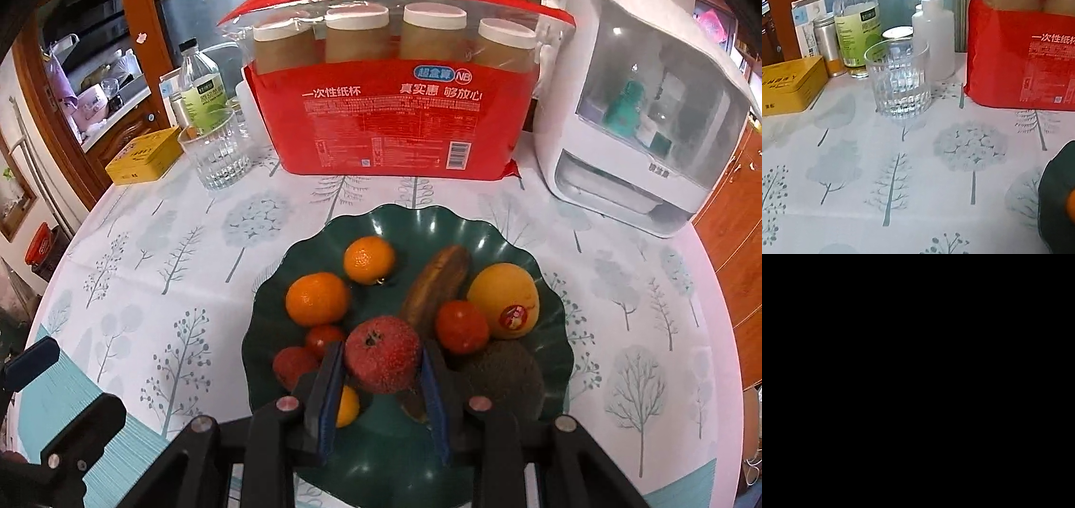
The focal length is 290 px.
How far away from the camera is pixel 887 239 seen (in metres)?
0.25

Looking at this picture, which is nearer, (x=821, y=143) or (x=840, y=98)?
(x=821, y=143)

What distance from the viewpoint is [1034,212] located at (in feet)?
0.81

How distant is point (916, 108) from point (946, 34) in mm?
120

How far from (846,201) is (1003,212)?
0.16 meters

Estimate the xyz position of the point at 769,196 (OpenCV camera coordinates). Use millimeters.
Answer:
(-182, 70, 311)

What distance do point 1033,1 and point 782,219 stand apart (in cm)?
34.6

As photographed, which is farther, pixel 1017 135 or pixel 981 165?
pixel 1017 135

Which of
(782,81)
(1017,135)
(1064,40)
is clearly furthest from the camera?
(782,81)

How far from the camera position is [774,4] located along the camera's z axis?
0.52 meters

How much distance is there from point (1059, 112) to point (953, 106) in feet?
0.47

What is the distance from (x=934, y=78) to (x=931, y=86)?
0.02 m

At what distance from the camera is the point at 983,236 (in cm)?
23.6

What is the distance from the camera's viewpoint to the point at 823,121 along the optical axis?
1.337ft

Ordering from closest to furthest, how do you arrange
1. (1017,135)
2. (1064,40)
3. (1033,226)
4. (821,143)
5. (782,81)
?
(1033,226) → (1064,40) → (1017,135) → (821,143) → (782,81)

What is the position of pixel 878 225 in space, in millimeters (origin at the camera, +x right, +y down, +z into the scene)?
(-40, 90, 260)

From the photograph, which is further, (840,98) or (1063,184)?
(840,98)

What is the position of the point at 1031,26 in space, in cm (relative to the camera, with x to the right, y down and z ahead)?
(11.1, -11.3, 28.0)

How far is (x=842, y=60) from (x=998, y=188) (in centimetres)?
36.1

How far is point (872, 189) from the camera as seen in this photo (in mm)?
295

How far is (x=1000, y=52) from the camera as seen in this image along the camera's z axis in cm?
31.3

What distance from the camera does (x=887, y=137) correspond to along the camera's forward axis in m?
0.36

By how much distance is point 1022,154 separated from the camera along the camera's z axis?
308 mm
